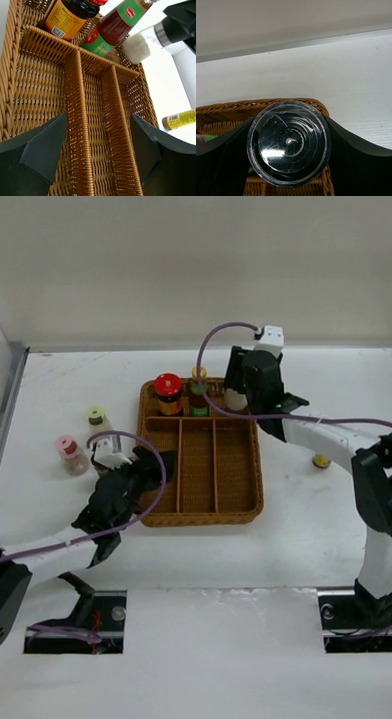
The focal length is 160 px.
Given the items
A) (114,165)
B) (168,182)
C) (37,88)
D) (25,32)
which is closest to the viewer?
(168,182)

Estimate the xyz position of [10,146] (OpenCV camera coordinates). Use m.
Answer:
(-0.041, 0.023, 0.076)

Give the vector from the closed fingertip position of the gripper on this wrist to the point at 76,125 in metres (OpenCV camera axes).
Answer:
(-0.032, 0.021, 0.086)

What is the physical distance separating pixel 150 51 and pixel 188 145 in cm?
28.2

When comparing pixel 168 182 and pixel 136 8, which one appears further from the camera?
pixel 136 8

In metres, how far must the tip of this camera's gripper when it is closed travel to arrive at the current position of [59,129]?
0.038

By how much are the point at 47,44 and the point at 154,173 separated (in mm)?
239

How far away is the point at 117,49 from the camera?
1.446 ft

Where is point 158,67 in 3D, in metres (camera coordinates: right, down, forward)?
(0.241, -0.122, 0.630)

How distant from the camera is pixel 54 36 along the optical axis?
0.797 ft

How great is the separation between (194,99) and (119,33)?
66.3 cm

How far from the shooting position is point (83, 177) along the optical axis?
0.200 meters

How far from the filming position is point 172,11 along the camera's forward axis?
269 mm

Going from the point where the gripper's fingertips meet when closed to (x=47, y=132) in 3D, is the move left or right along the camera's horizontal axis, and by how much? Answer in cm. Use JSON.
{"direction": "left", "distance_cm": 3.2}

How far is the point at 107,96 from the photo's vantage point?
320mm

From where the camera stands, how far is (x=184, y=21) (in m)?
0.248

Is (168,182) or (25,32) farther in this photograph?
(25,32)

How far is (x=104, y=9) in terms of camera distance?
0.523 meters

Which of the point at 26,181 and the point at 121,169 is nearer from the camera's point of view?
the point at 26,181

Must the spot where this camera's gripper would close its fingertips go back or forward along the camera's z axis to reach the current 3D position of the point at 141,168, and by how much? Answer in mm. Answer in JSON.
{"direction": "back", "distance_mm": 47}

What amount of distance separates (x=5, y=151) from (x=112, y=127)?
242mm

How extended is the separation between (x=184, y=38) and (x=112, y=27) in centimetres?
13.7

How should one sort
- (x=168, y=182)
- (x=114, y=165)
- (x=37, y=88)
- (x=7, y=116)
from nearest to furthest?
(x=168, y=182)
(x=7, y=116)
(x=37, y=88)
(x=114, y=165)

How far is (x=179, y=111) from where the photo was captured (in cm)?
59.7

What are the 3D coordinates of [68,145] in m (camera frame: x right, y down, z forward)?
(-0.045, 0.072, 0.244)

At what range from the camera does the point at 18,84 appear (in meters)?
0.235

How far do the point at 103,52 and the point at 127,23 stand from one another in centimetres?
6.9
